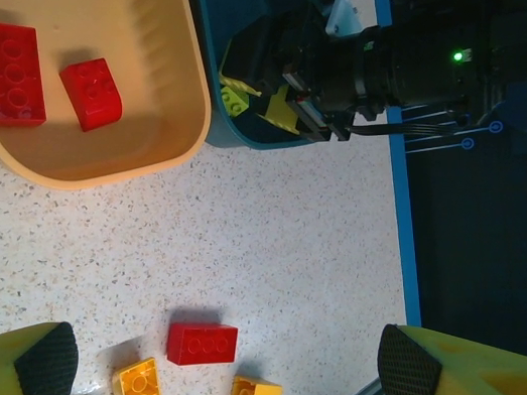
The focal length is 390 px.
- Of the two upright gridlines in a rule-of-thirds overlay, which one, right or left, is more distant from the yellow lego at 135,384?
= right
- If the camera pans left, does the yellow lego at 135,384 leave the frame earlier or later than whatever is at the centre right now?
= later
